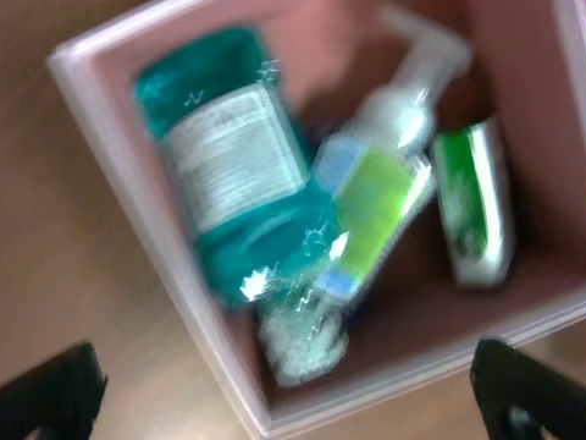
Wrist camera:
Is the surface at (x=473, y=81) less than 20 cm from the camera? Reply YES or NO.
NO.
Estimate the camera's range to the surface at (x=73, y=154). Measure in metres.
0.250
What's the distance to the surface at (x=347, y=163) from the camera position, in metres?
0.208
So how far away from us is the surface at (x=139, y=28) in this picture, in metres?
0.161
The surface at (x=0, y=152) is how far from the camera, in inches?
9.8
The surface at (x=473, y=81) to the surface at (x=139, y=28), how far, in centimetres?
19.3
